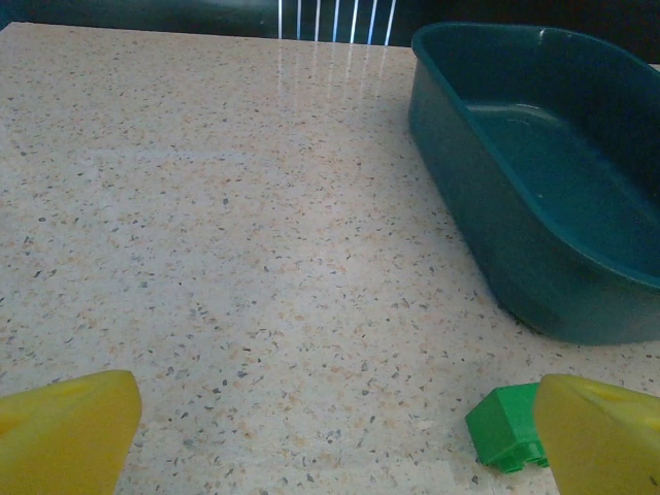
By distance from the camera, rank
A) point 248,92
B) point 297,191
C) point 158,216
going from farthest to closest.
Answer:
point 248,92
point 297,191
point 158,216

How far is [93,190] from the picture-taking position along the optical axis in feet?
0.78

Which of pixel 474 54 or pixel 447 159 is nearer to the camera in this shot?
pixel 447 159

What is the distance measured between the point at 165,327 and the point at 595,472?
165mm

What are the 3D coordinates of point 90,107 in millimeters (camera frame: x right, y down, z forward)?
(-177, -103, 293)

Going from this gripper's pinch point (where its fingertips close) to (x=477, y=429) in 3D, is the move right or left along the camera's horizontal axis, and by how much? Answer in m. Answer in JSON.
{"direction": "right", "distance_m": 0.057}

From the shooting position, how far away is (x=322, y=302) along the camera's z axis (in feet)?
0.66

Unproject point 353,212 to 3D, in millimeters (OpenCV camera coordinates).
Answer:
(14, -21, 245)

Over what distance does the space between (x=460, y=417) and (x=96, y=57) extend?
1.285 ft

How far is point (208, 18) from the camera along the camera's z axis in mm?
388

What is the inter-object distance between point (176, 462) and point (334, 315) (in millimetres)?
89

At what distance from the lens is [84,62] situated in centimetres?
33.6

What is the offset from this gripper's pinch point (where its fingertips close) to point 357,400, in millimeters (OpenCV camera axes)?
(10, 30, 76)

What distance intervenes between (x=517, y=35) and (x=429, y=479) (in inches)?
12.17

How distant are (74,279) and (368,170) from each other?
183mm

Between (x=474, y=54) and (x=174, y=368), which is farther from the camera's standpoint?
(x=474, y=54)

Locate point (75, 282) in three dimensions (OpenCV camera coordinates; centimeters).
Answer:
(-12.4, 1.7, 19.4)

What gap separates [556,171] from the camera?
0.946 feet

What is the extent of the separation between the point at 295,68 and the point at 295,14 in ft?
0.24

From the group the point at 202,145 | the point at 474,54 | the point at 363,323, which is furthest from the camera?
the point at 474,54

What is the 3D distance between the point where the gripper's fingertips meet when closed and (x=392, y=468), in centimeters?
8.1

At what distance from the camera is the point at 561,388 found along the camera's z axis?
83mm

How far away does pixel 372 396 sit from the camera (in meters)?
0.17

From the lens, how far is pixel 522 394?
144mm

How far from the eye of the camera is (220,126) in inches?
11.51

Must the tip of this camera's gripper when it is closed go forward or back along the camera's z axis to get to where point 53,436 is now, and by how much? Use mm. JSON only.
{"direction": "back", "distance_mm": 26}

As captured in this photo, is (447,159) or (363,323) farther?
(447,159)
